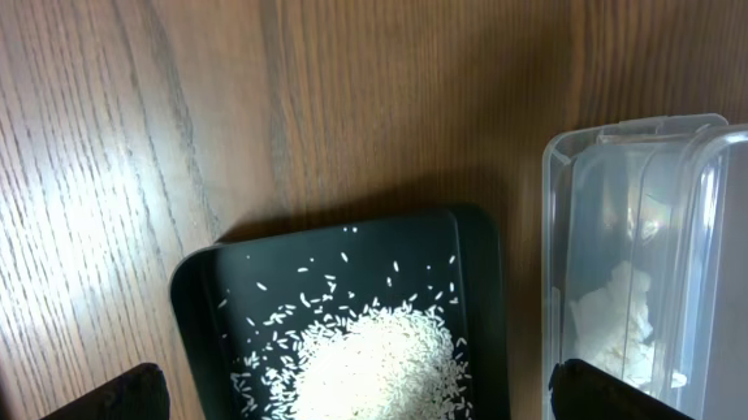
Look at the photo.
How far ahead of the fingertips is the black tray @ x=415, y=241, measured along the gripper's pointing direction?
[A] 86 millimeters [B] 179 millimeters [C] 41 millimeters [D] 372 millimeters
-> [B]
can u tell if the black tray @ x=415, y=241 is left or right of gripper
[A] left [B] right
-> [B]
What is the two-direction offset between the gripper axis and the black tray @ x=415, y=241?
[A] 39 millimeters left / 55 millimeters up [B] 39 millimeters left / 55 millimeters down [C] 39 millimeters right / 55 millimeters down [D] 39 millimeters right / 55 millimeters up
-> [C]
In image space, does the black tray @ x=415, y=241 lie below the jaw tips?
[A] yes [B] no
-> [B]
